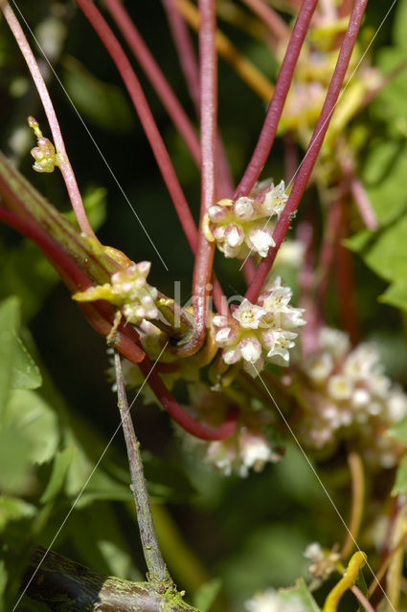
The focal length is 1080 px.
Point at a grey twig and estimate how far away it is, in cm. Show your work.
Position in the image: (140, 491)
Endpoints: (115, 353), (161, 588)
Size in pixels = √((161 - 115)² + (588 - 353)²) = 239 px
True size ≈ 2.8 cm
Depth = focal length · true size / size in pixels = 1080 · 2.8 / 239 = 12.7 cm
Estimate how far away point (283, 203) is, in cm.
13.5
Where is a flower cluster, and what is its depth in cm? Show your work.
Position in the image: (234, 447)
Endpoints: (189, 391), (264, 465)
Size in pixels = √((264 - 189)² + (465 - 391)²) = 105 px
True size ≈ 1.5 cm
Depth = focal length · true size / size in pixels = 1080 · 1.5 / 105 = 15.4 cm
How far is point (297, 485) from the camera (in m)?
0.221
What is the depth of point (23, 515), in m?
0.140
